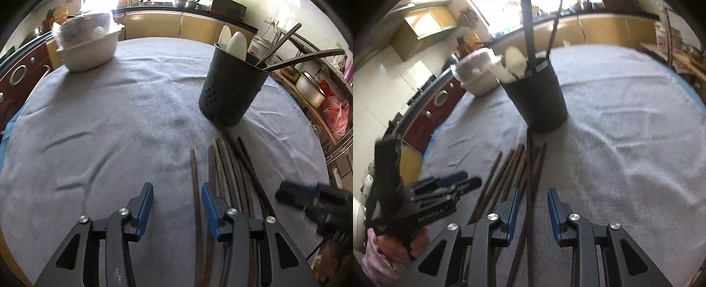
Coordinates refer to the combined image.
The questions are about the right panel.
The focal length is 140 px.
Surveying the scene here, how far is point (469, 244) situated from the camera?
64 millimetres

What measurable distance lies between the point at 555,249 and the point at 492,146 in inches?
8.08

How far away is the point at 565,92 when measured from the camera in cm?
25.2

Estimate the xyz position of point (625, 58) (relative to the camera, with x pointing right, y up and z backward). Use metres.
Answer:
(0.271, 0.281, -0.246)

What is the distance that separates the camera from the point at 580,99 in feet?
0.73

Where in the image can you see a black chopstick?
(529, 176)

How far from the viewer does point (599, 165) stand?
15.0 centimetres

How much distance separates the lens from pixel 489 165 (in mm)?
229

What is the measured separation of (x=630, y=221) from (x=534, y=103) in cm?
18.1

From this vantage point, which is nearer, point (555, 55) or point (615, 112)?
point (615, 112)

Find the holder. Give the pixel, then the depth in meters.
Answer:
[538, 99], 0.162 meters

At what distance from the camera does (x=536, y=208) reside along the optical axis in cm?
15.6

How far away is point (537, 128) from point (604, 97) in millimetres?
139

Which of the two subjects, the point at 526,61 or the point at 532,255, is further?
the point at 526,61

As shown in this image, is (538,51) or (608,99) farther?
(538,51)

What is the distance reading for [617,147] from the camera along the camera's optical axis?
5.89 inches

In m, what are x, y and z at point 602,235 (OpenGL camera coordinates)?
(0.043, -0.048, -0.064)

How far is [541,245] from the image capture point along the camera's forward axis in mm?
128

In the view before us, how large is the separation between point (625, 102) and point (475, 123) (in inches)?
13.86
